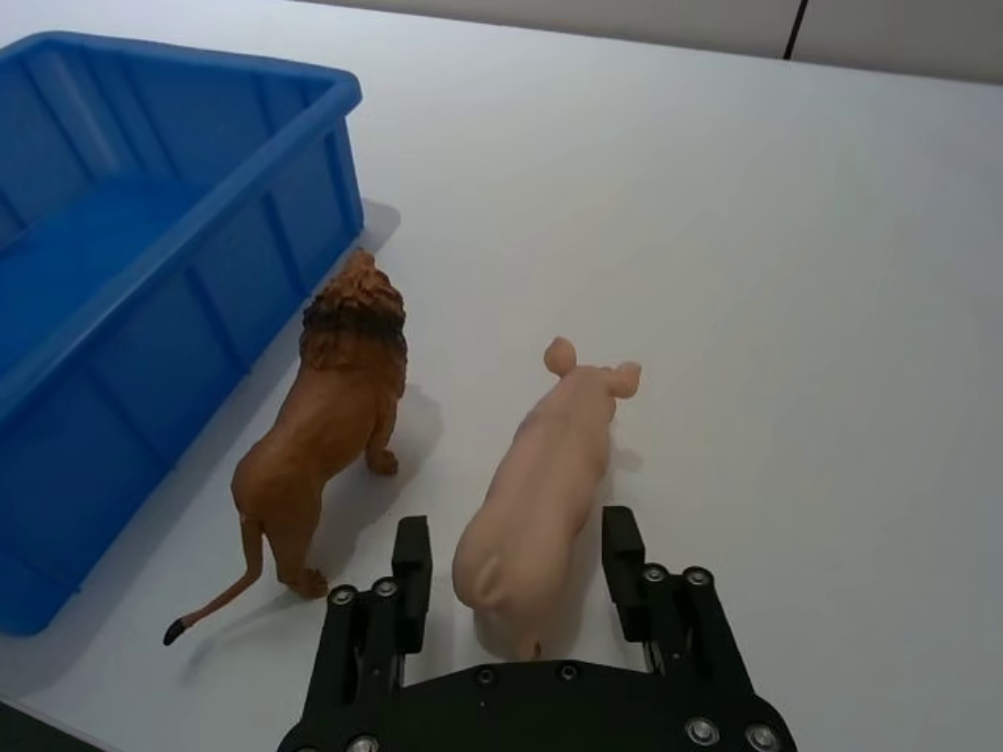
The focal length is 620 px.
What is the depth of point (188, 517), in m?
0.209
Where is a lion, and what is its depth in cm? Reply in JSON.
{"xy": [336, 419], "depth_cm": 17.4}
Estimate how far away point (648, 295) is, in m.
0.275
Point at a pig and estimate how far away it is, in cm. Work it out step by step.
Position in the image: (517, 544)
Opposite edges: (492, 480), (588, 514)
Size in the image = √((588 − 492)² + (514 − 480)²) = 102 px
Physical size ≈ 2.7 cm
Depth = focal length × physical size / size in the image = 620 × 2.7 / 102 = 16.4 cm
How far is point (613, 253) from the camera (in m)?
0.295
